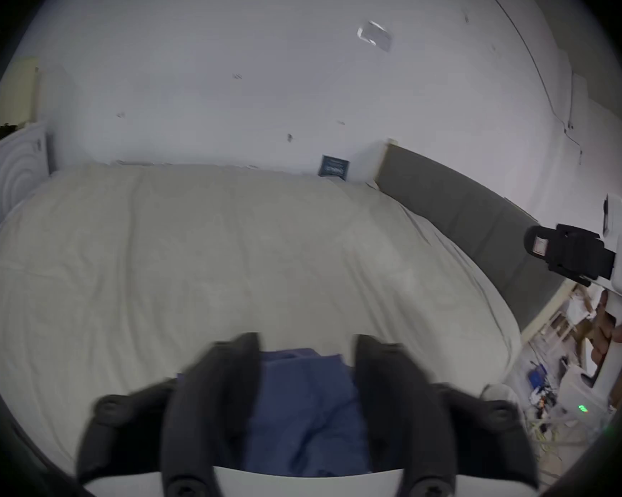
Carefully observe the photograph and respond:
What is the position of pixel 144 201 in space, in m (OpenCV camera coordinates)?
(-0.492, -0.136, 0.461)

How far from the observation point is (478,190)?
584mm

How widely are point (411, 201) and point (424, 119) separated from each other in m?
0.774

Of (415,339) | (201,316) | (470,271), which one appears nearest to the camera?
(201,316)

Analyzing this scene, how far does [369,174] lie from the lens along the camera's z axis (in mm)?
1279

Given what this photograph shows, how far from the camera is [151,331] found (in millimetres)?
223

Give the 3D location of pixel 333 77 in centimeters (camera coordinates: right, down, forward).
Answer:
(12.2, -92.9, 84.6)

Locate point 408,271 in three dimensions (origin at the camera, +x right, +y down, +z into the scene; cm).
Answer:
(26.7, 6.4, 51.5)

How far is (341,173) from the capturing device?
1223 mm

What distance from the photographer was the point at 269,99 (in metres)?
0.851

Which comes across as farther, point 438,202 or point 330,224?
point 438,202

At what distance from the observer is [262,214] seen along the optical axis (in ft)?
1.859

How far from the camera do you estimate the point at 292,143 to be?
1.034 m

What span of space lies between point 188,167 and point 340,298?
85.6 centimetres

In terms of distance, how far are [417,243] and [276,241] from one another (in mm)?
486

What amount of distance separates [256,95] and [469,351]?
1290 mm

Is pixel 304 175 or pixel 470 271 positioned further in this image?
pixel 304 175

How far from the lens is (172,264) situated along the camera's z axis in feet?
1.090

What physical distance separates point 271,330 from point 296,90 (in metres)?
1.102

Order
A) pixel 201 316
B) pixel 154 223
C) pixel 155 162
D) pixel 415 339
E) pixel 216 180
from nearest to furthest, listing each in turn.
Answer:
pixel 201 316
pixel 415 339
pixel 154 223
pixel 216 180
pixel 155 162

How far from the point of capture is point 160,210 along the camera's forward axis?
45.2 cm

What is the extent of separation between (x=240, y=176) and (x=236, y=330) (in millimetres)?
701

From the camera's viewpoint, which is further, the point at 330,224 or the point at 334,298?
the point at 330,224
